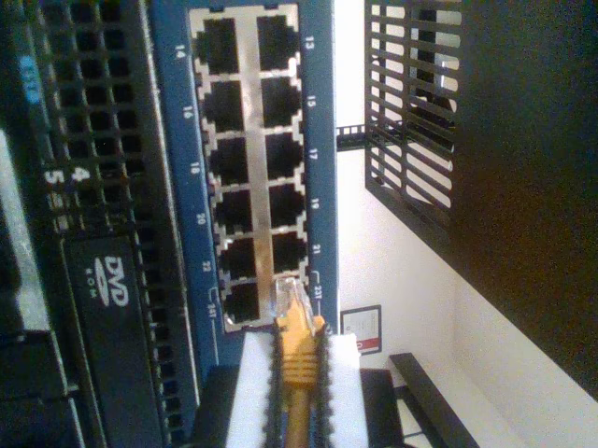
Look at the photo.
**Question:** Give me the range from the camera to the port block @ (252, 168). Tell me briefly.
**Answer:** Roughly 148 mm.

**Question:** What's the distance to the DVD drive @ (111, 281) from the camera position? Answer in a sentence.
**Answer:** The depth is 138 mm.

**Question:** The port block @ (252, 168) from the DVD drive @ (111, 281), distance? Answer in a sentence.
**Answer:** It's about 45 mm.

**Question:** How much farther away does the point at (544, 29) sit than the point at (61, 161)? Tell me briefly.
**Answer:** 171 mm.

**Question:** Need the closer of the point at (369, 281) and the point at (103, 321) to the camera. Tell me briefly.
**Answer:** the point at (103, 321)

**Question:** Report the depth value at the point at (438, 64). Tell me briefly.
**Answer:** Close to 422 mm.

